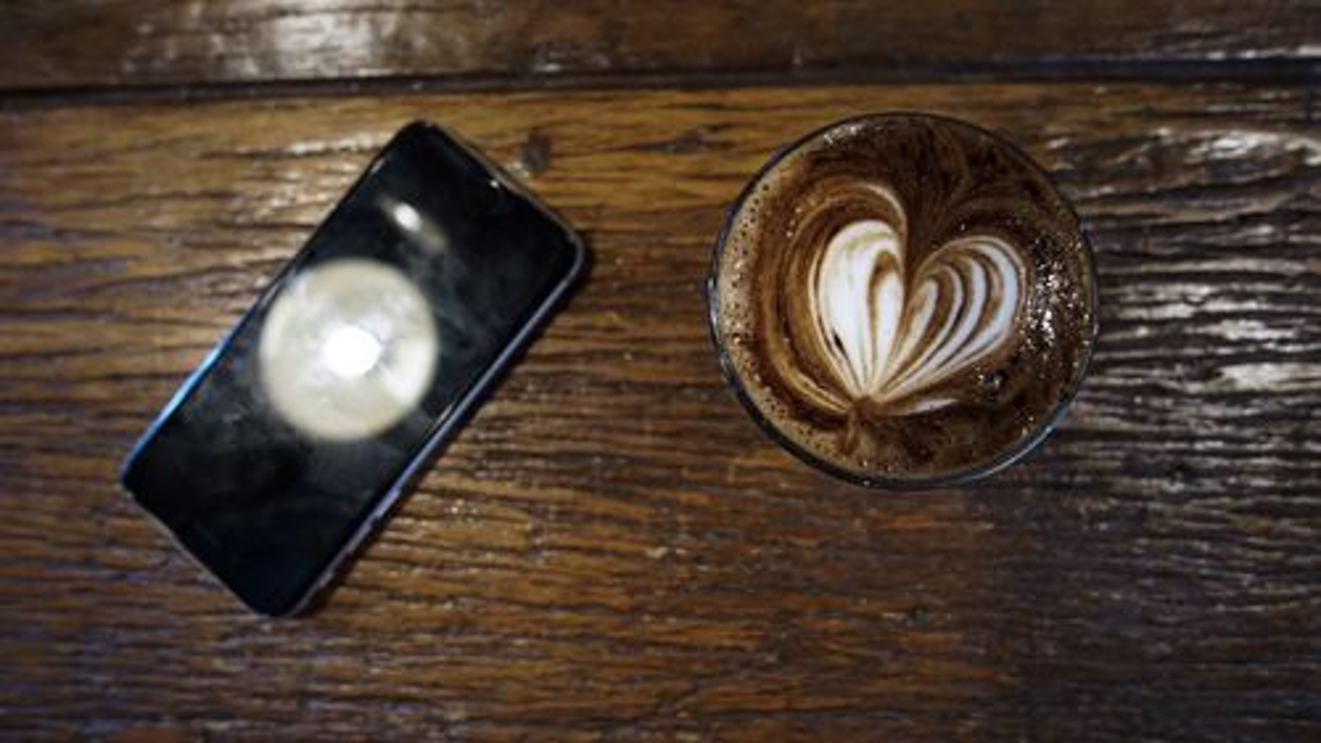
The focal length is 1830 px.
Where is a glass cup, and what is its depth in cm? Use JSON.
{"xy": [923, 218], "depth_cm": 46.4}
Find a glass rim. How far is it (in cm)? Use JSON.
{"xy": [912, 477], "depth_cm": 46.6}
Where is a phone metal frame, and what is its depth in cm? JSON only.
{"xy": [434, 437], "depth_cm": 50.1}
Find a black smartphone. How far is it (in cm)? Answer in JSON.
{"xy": [350, 371], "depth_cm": 50.4}
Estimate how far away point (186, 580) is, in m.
0.52
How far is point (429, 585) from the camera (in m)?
0.51
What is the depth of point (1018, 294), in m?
0.47
